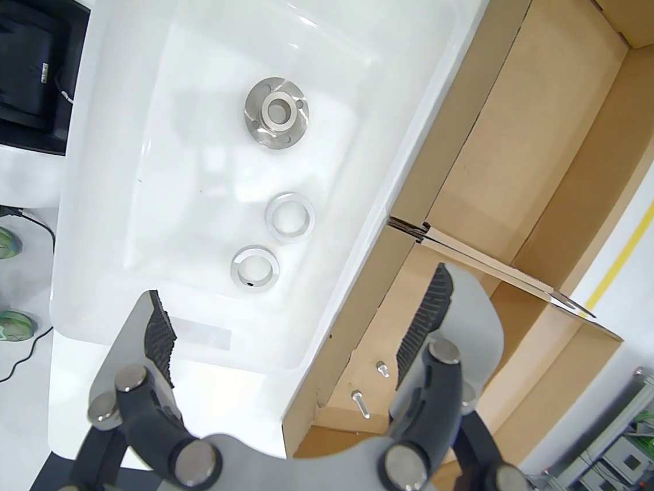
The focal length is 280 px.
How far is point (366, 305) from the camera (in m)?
0.291
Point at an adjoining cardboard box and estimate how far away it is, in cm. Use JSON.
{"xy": [377, 306], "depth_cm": 27.0}
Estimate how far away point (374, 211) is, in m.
0.297
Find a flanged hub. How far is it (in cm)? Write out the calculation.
Pixel: (277, 114)
Opposite edges: (243, 113), (309, 113)
Span in pixels = 309 - 243 = 66 px
Physical span ≈ 5.5 cm
Distance = focal length · physical span / span in pixels = 280 · 5.5 / 66 = 23.3 cm
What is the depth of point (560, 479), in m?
2.011
